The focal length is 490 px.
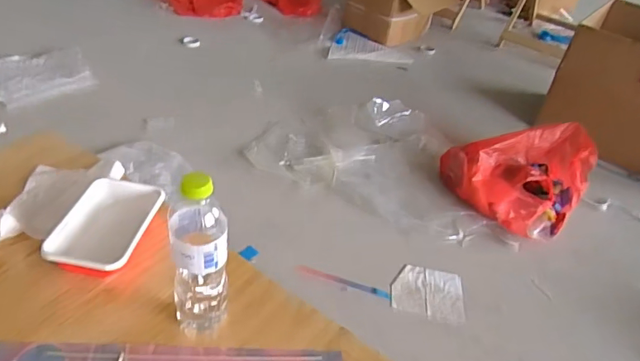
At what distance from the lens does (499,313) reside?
1.461 meters

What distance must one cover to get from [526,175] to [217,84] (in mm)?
1366

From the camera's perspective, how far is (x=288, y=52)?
2.622 meters

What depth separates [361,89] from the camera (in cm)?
242.9

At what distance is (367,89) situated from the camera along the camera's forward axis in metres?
2.435

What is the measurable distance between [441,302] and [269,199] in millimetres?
659

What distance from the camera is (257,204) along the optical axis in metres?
1.652

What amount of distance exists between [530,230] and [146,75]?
5.600 ft

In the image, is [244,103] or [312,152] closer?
[312,152]

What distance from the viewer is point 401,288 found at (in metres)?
1.427

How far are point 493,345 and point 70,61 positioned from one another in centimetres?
211.3

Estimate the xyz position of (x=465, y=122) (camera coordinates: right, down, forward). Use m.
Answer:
(0.632, -0.254, 2.125)

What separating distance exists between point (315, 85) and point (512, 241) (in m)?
1.256

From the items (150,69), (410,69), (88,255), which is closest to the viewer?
(88,255)

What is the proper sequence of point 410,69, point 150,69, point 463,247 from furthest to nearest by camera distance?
point 410,69, point 150,69, point 463,247

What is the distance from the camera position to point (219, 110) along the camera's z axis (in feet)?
6.683

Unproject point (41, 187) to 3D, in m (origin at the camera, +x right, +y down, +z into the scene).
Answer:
(-0.459, 0.011, 0.795)

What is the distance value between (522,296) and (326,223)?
2.139ft

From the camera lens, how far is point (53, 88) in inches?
79.62

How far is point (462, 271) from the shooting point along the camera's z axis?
154.0 cm

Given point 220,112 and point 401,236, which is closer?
point 401,236

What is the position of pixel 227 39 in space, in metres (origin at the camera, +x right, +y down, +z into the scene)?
(-0.509, -0.778, 2.676)

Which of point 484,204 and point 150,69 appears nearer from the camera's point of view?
point 484,204
